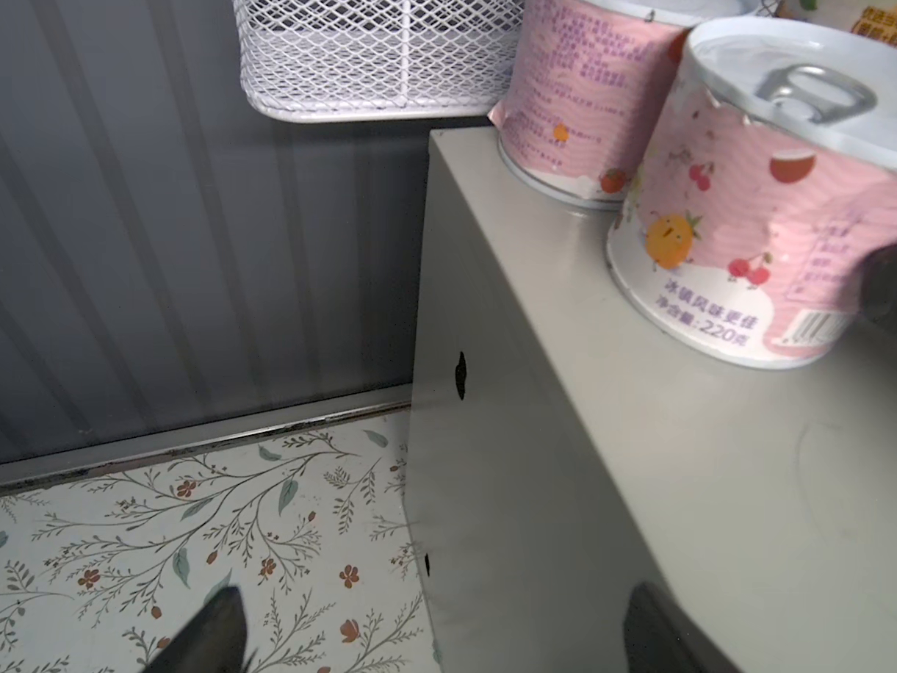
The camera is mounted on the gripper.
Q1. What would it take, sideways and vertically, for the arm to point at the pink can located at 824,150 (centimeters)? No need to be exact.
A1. 8 centimeters to the right and 7 centimeters up

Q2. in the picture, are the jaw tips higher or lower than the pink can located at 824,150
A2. lower

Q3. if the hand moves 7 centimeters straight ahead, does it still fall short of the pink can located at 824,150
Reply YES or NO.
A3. NO

